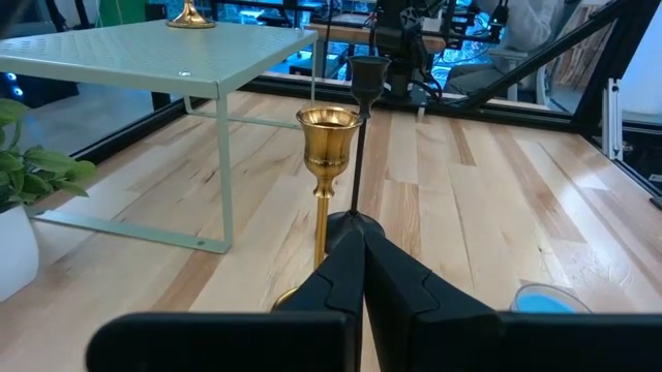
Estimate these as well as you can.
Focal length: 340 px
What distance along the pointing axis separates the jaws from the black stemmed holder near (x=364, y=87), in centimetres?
17.2cm
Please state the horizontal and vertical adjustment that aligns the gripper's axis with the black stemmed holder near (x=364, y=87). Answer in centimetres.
1.3cm right, then 4.2cm up
